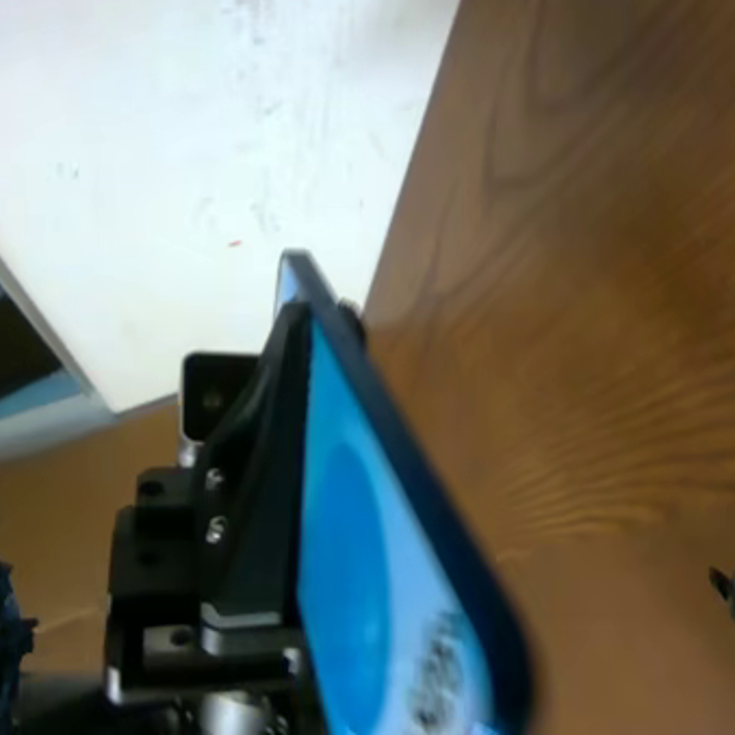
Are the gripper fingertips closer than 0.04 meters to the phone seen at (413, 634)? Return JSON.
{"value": true}
